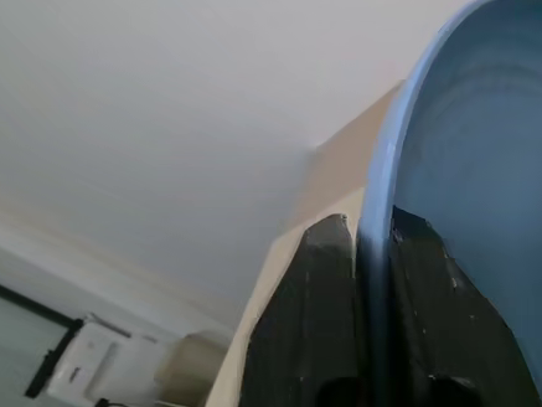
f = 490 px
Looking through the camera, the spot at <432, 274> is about 3 in away.
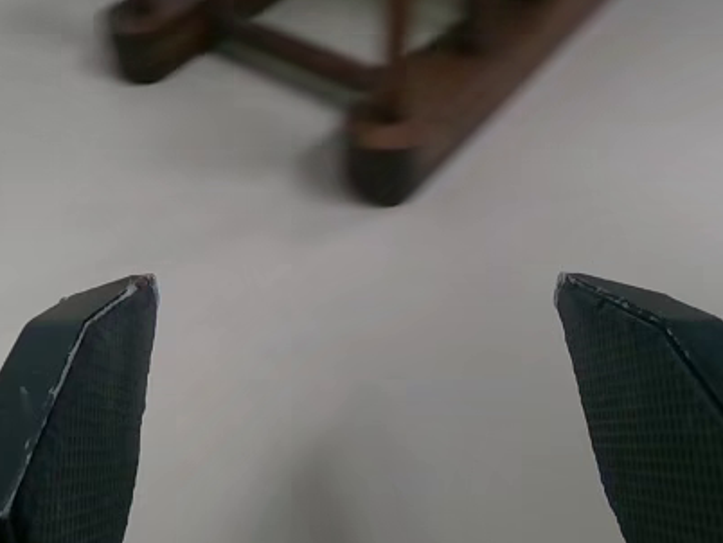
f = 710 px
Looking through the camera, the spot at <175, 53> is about 9 in away.
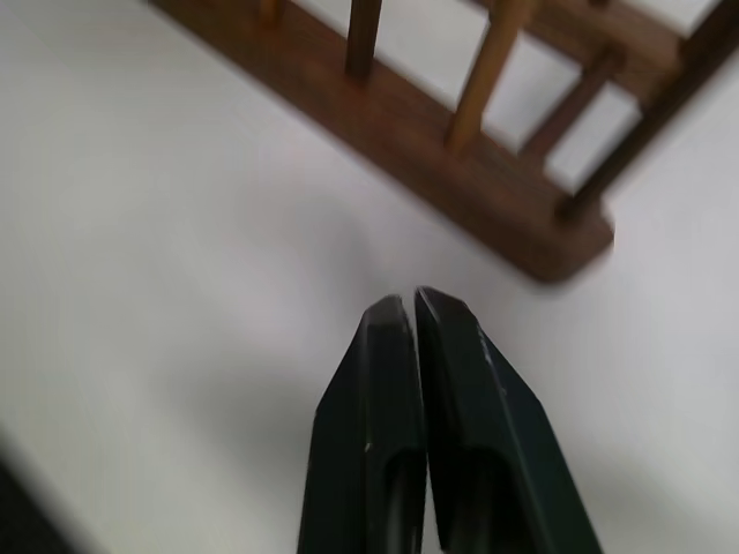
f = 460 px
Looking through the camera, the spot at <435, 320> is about 3 in away.
